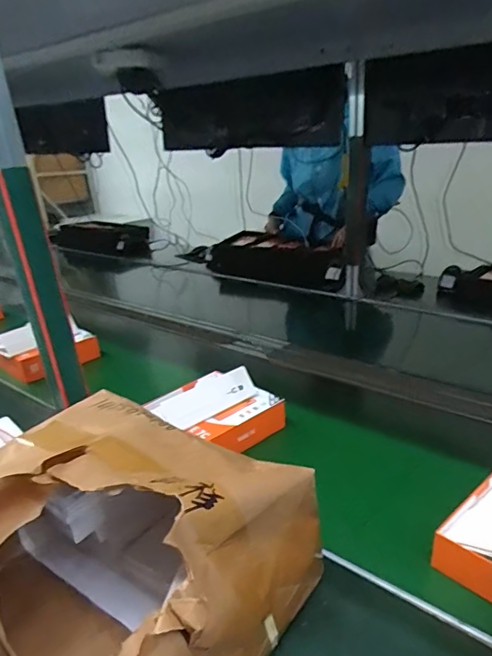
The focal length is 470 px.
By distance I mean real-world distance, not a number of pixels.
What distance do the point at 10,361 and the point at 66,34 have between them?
27.71 inches

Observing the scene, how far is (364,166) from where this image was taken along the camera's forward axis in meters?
1.444

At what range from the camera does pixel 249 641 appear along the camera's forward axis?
0.392 m

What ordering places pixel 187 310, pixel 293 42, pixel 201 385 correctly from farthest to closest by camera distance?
pixel 187 310 > pixel 293 42 > pixel 201 385

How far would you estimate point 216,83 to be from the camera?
1533 mm

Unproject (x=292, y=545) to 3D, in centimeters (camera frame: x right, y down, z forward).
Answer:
(4.7, 21.7, 44.1)

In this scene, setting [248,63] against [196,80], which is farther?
[196,80]

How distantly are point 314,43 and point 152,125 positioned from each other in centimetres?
75.1

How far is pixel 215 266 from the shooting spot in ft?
6.650

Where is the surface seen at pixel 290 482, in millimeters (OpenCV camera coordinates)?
(43, 148, 430)

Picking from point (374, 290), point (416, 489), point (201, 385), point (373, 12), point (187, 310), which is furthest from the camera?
point (187, 310)

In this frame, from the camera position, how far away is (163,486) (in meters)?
0.402

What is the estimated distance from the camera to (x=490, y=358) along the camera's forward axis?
1.341 meters

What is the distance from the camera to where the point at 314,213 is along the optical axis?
1.939 metres

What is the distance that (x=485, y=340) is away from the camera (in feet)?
4.420

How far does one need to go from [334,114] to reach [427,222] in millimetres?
507

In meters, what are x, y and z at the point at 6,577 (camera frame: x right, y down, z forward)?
(-0.282, 0.299, 0.553)

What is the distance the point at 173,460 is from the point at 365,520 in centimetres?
37.4

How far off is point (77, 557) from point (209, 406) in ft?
0.979

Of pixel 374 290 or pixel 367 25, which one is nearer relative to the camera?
pixel 367 25

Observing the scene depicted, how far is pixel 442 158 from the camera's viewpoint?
1453 mm

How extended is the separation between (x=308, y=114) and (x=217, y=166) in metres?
0.568
